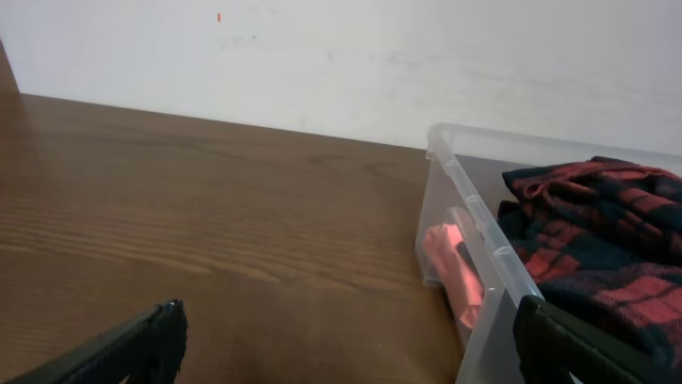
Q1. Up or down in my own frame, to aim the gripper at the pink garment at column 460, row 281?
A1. down

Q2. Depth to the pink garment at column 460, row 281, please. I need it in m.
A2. 0.279

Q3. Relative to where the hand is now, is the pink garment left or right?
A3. right

